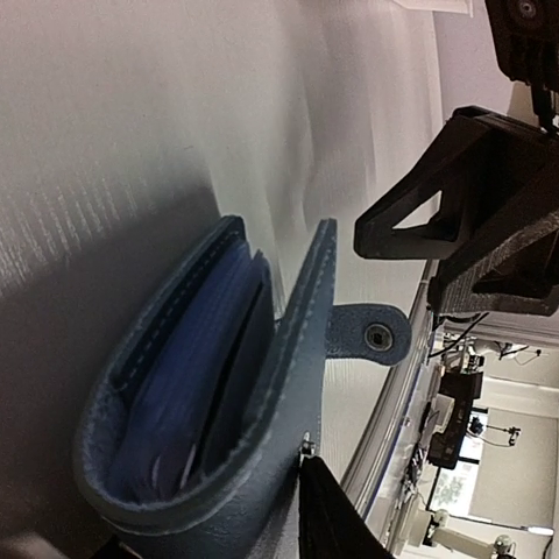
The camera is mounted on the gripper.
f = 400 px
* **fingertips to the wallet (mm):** 33
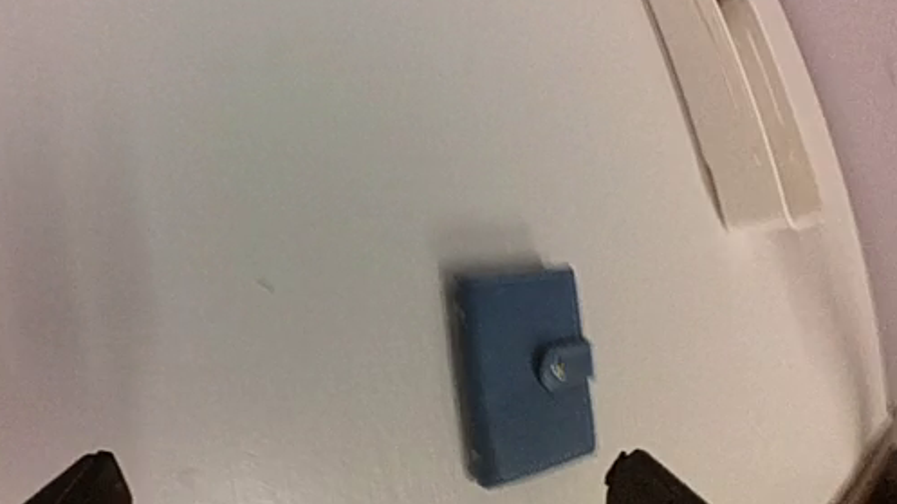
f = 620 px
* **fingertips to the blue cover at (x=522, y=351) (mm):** 210
